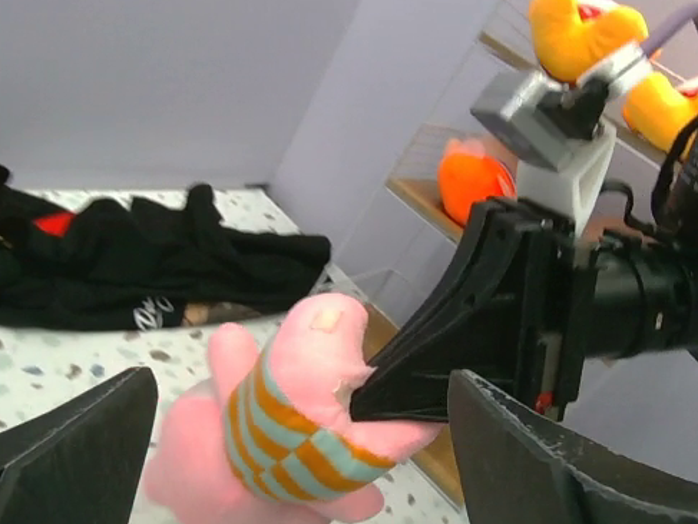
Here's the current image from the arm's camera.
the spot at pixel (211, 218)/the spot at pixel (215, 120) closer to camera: the spot at pixel (211, 218)
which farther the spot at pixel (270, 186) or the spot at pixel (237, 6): the spot at pixel (270, 186)
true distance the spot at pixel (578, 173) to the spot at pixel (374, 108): 28.9 inches
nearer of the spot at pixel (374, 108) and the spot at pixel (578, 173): the spot at pixel (578, 173)
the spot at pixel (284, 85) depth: 36.9 inches
